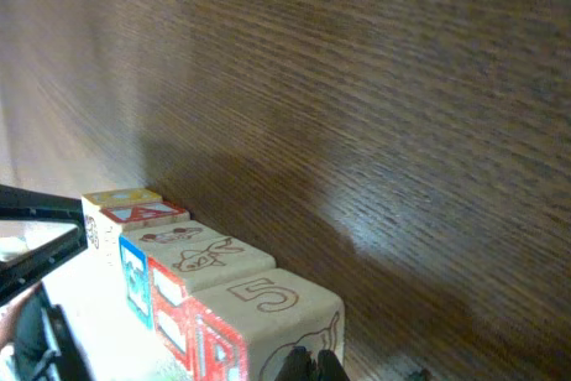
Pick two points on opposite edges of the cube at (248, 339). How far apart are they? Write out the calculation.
Physical span ~ 4.3 cm
Edges: (194, 378), (321, 287)
Span in pixels = sqrt((321 - 194)**2 + (378 - 287)**2) = 156 px
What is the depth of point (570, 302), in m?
0.06
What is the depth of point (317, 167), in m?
0.10
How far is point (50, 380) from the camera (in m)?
0.48
